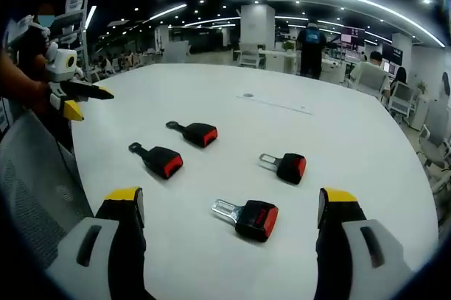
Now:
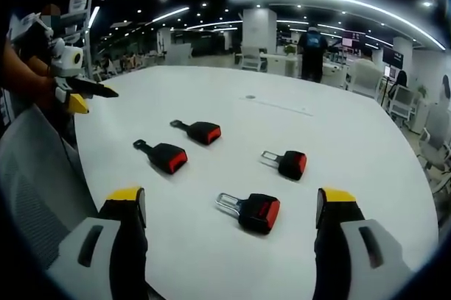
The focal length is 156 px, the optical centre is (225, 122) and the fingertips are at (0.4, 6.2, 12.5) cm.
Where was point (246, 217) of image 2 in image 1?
[243, 225]
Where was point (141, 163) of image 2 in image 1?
[137, 167]
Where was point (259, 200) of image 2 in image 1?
[257, 207]
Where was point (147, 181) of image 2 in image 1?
[143, 184]
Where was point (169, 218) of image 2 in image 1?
[166, 224]
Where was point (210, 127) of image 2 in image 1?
[206, 129]
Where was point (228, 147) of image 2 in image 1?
[225, 149]
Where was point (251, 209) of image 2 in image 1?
[248, 216]
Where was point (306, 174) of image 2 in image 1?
[305, 178]
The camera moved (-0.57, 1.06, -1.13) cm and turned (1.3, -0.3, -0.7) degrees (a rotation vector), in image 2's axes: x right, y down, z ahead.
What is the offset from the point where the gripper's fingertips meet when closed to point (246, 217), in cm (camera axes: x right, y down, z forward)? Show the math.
Match in image 1: (243, 225)
Lens distortion: too large to triangulate
Estimated depth ≈ 16.8 cm
Right of the camera ≈ 2.6 cm
Down from the camera ≈ 11.9 cm
Offset = (right, down, depth) - fingertips = (2.6, 11.9, 16.8) - (0.4, 6.2, 12.5) = (2.2, 5.7, 4.3) cm
Would the fingertips close on that exact spot? no
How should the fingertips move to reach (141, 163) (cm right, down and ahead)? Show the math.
Match in image 1: (137, 167)
Lens distortion: too large to triangulate
Estimated depth ≈ 28.6 cm
Right of the camera ≈ -17.6 cm
Down from the camera ≈ 8.6 cm
Offset = (right, down, depth) - fingertips = (-17.6, 8.6, 28.6) - (0.4, 6.2, 12.5) = (-18.0, 2.4, 16.1) cm
Would the fingertips close on that exact spot? no
